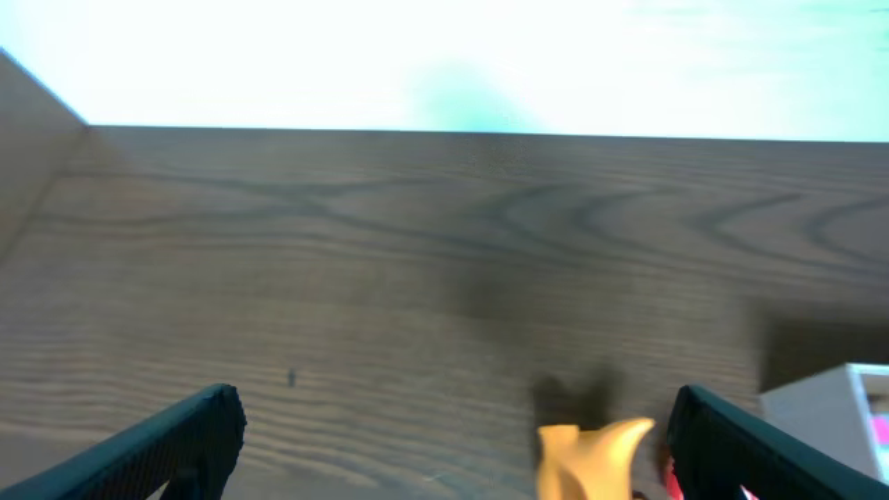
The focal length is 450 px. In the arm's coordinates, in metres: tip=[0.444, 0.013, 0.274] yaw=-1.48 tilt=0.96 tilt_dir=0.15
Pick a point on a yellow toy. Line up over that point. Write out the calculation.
Yellow toy: at (588, 457)
Spot straight below the gripper: (476, 474)
Gap right in the picture ≈ 0.072 m
Gap up in the picture ≈ 0.007 m
Picture right, in the arm's axes = (cos(yaw), sin(yaw)) = (cos(-1.48), sin(-1.48)) = (0.091, -0.996)
Picture up, in the arm's axes = (-sin(yaw), cos(yaw)) = (0.996, 0.091)
Move = gap right × picture right + gap up × picture up = 0.072 × (0.091, -0.996) + 0.007 × (0.996, 0.091) = (0.014, -0.071) m
New position = tip + move = (0.444, 0.013) + (0.014, -0.071) = (0.458, -0.058) m
Length of the move = √(0.014² + (-0.071)²) = 0.072 m
Lined up before the move (within 0.02 m)? 0.072 ≥ 0.02, so no
